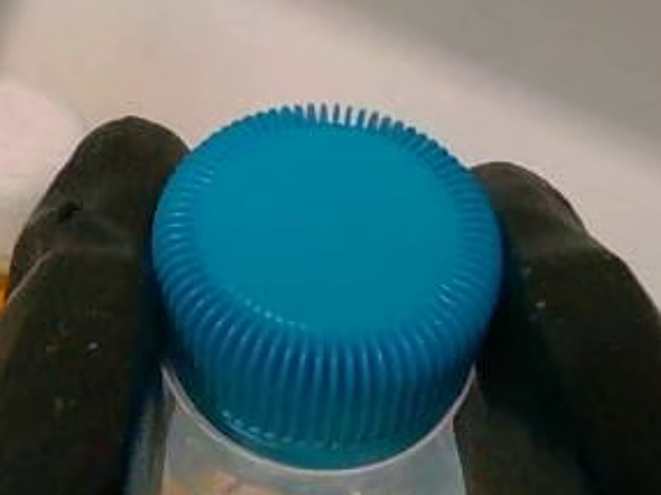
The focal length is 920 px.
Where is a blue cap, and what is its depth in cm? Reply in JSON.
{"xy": [327, 244], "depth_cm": 7.6}
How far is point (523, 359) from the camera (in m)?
0.070
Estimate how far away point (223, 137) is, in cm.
8.7
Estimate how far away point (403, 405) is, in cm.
7.4
